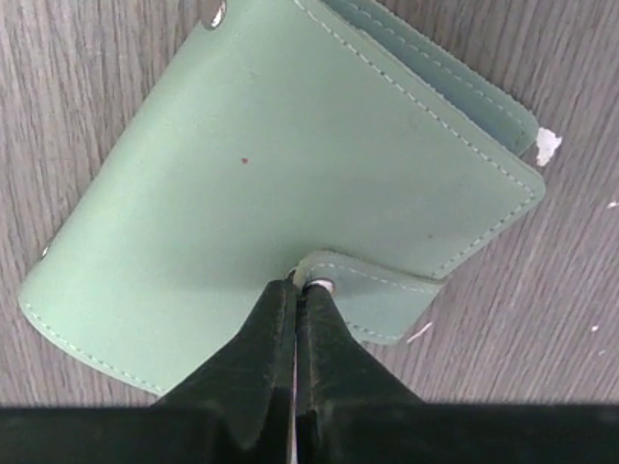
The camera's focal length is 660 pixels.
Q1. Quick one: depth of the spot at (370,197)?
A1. It's about 13.8 centimetres away.

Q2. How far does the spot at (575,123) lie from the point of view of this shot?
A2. About 14.0 centimetres from the camera.

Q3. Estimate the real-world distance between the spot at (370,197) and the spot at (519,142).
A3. It comes to 3.4 centimetres.

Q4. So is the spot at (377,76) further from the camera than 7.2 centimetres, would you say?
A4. Yes

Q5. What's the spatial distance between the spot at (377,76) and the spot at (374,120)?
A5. 0.9 centimetres

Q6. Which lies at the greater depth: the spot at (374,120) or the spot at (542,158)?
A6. That's the spot at (542,158).

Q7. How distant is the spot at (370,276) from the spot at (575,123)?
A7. Close to 5.5 centimetres.

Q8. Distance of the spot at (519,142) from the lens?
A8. I'd estimate 13.9 centimetres.

